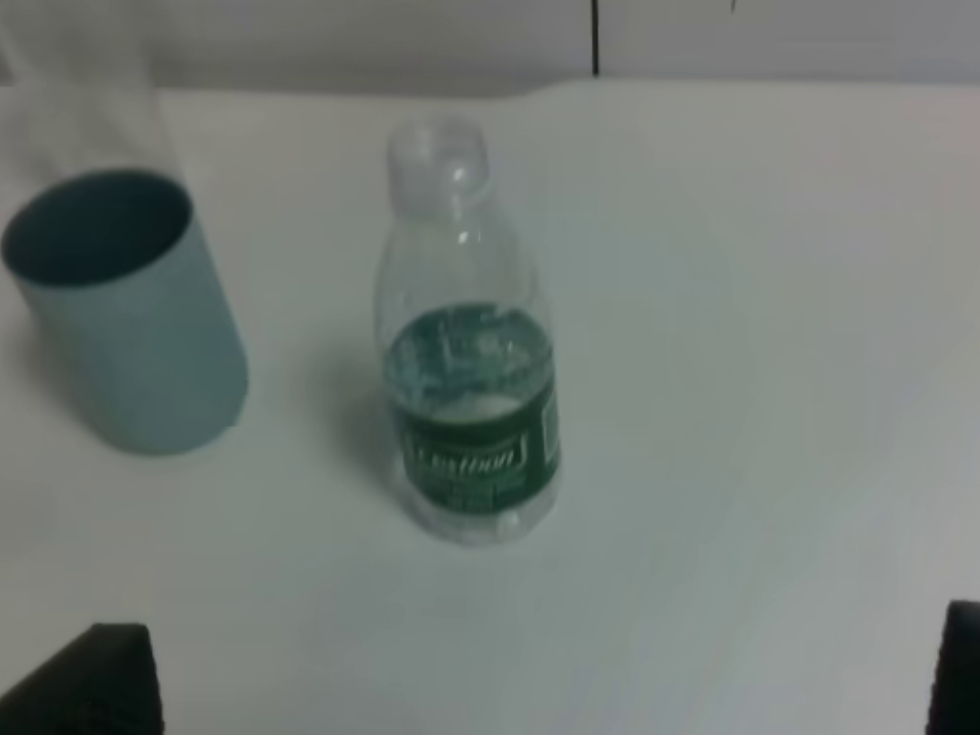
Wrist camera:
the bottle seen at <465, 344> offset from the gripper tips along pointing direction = 25.0 centimeters
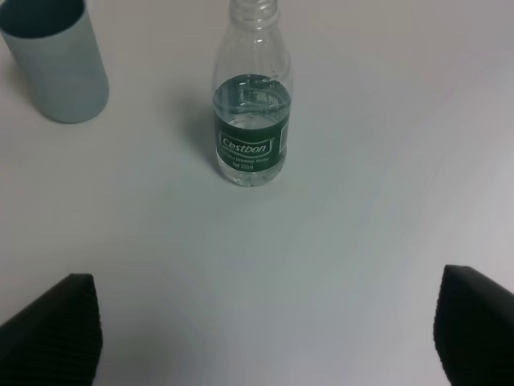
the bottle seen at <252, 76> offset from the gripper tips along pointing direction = 23.6 centimeters
